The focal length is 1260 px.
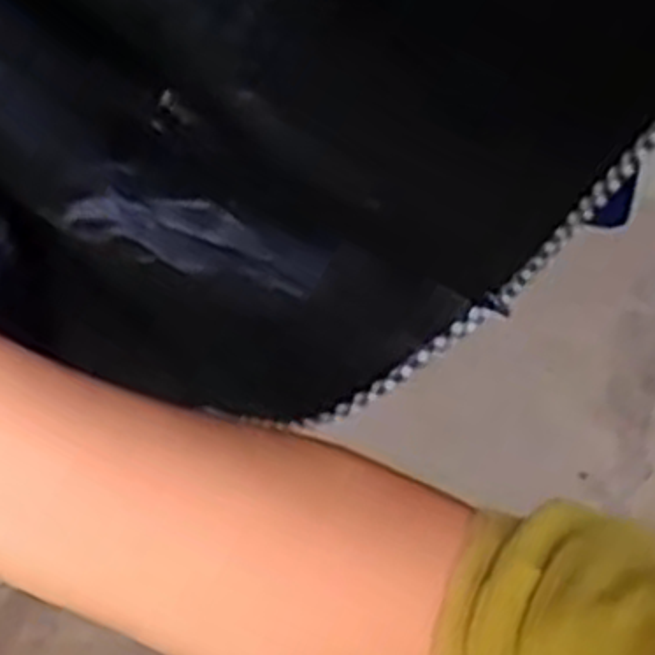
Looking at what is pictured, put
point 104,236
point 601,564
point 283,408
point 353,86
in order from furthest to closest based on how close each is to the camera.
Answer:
point 283,408
point 104,236
point 353,86
point 601,564

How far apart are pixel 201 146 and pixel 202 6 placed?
0.068 metres

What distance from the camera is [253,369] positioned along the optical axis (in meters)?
0.660

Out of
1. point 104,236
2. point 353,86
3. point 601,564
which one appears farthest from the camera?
point 104,236

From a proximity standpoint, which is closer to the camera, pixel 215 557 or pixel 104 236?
pixel 215 557

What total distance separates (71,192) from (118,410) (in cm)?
25.3

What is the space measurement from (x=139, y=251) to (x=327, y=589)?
0.859 ft

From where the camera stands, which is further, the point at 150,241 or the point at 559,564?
the point at 150,241

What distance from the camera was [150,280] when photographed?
600 mm

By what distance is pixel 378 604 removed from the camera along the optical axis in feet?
1.246

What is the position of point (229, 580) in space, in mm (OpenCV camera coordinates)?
(-29, 74, 363)

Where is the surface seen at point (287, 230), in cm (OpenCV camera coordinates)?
(-1.9, -4.4, 59.2)

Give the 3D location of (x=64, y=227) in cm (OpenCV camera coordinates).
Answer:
(-12.1, -4.6, 58.1)

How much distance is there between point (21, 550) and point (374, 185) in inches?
10.86

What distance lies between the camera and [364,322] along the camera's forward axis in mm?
638

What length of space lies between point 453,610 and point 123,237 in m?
0.290

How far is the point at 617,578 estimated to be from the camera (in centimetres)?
35.4

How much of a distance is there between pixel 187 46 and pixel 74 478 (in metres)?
0.228

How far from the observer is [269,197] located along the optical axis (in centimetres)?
57.4

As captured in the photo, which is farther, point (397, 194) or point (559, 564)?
point (397, 194)

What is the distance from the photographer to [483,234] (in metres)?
0.587

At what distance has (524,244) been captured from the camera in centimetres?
59.4

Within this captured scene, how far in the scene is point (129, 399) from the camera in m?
0.348
